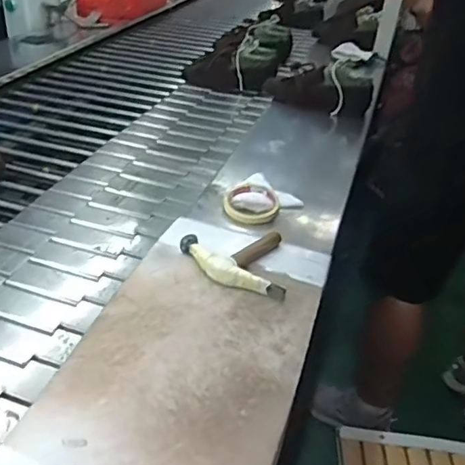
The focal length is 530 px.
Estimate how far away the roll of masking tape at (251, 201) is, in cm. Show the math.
Edges: (222, 204), (279, 204)
True size ≈ 9.7 cm
Apparent size = 279 − 222 = 57 px
Distance = focal length × true size / apparent size = 530 × 9.7 / 57 = 90.2 cm
